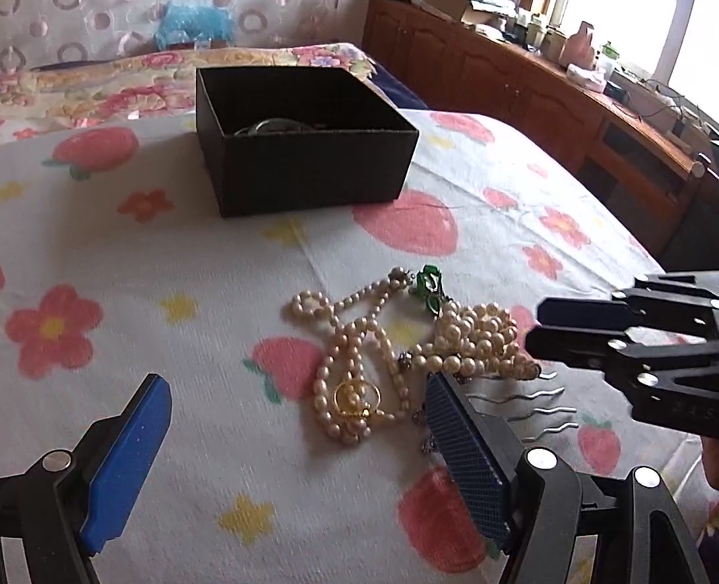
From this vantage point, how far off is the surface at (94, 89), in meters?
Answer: 0.895 meters.
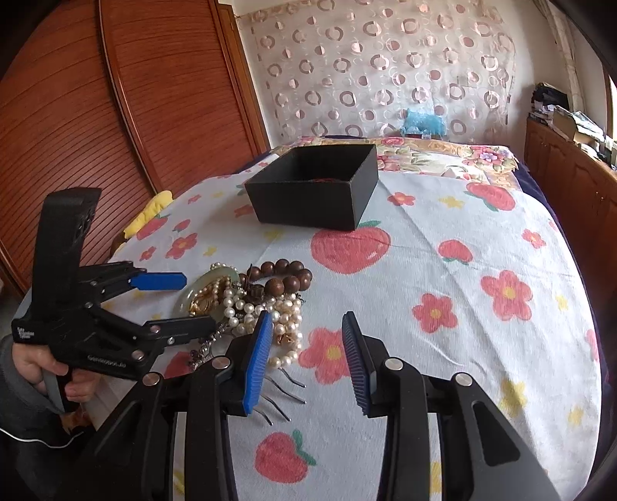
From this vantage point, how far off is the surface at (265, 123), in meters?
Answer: 2.119 meters.
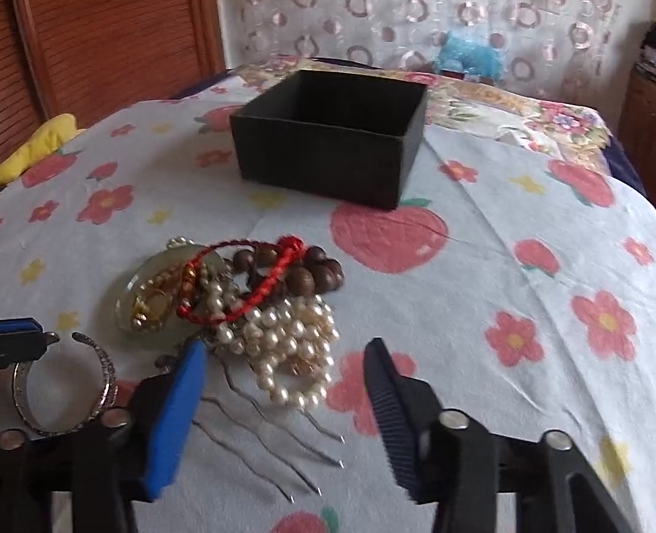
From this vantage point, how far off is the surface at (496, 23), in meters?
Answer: 1.528 meters.
